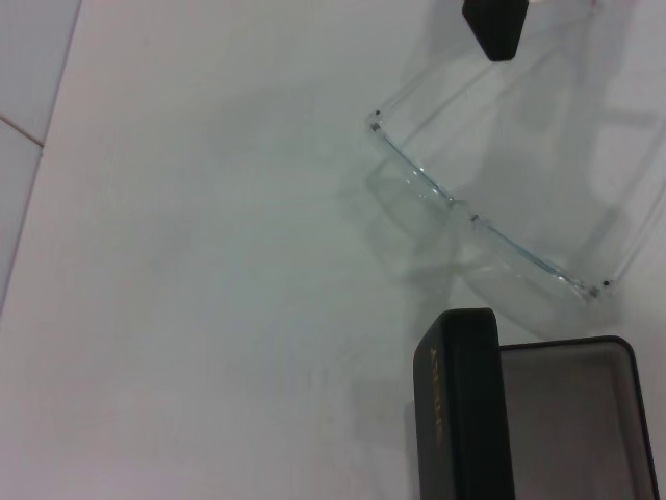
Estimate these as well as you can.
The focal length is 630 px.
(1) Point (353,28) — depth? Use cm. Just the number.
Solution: 42.0
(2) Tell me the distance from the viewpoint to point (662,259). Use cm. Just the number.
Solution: 28.8
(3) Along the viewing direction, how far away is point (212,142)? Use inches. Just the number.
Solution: 16.9
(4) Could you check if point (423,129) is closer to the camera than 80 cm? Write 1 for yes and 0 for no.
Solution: 1
